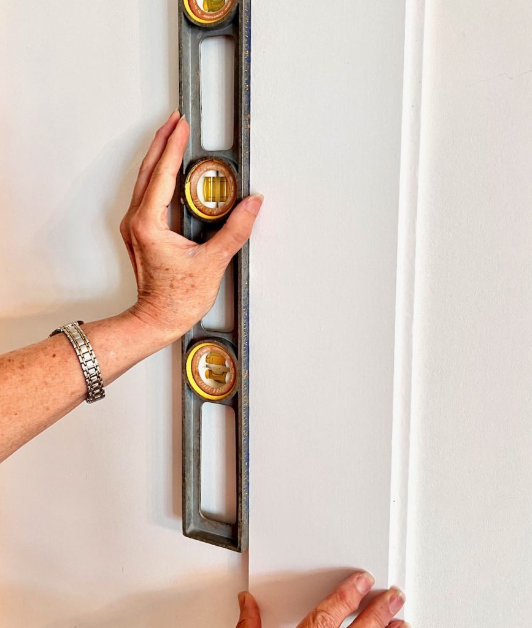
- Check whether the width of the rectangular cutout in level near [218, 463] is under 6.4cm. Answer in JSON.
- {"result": true}
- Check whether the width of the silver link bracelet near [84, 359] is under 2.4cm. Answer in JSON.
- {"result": true}
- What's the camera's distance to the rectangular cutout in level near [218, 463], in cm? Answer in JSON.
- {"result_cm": 71.8}
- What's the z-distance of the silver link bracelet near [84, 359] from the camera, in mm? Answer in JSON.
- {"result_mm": 632}
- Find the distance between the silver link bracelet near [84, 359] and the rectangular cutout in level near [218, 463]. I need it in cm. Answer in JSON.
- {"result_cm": 16.0}
